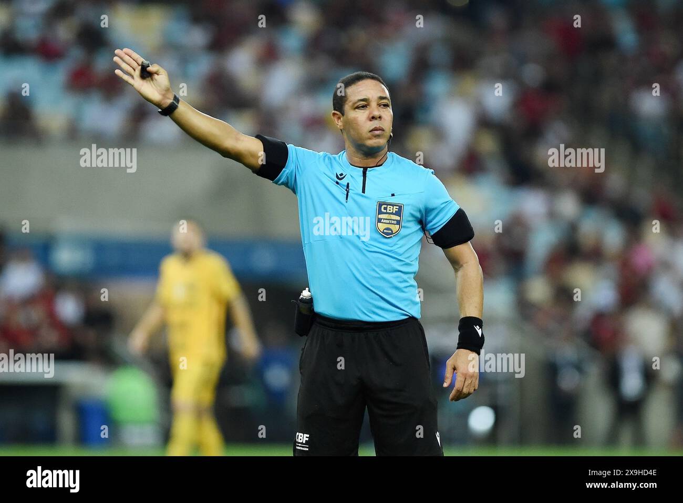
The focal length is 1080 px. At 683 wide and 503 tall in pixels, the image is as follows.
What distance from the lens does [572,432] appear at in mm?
13594

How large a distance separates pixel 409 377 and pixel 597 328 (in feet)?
34.1

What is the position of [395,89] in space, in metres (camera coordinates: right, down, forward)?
(0.91, -2.74, 18.33)

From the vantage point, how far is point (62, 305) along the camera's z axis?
1387cm

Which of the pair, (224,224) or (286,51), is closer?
(224,224)

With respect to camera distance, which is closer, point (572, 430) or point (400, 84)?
point (572, 430)

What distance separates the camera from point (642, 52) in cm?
1995

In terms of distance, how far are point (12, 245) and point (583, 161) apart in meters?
9.34

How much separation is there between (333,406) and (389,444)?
331mm

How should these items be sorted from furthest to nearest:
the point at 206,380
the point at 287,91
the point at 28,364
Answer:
the point at 287,91 > the point at 28,364 > the point at 206,380

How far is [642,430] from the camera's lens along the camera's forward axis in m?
13.6

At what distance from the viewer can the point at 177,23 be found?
19.1 meters

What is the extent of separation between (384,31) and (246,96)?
10.9 feet

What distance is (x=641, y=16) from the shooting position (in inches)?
816

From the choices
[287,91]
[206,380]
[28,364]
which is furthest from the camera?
[287,91]

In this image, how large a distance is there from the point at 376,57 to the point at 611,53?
4447 mm

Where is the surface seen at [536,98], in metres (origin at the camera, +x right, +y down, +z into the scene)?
(3.38, -2.66, 18.77)

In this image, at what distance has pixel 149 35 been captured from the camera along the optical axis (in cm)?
1877

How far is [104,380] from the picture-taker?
13.0 meters

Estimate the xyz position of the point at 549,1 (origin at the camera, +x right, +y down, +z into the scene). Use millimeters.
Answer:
(4025, -4839, 20938)

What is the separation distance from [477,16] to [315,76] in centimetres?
417

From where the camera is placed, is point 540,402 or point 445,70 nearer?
point 540,402

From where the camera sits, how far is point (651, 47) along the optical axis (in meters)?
20.0
